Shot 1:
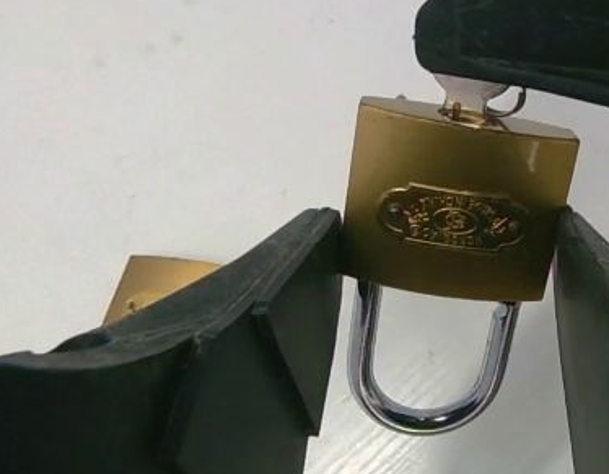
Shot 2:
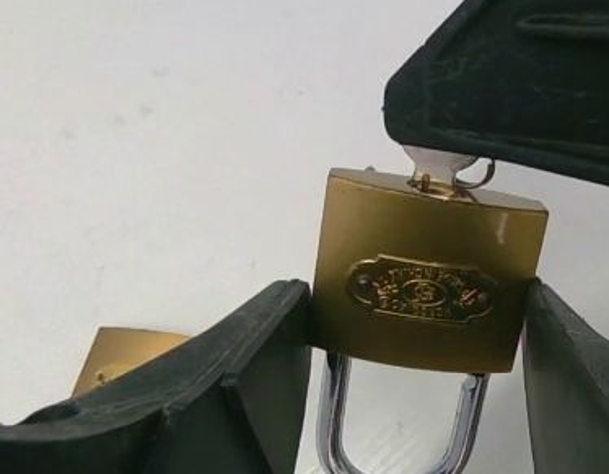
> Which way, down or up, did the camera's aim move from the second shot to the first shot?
Down
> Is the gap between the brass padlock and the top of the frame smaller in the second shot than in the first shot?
No
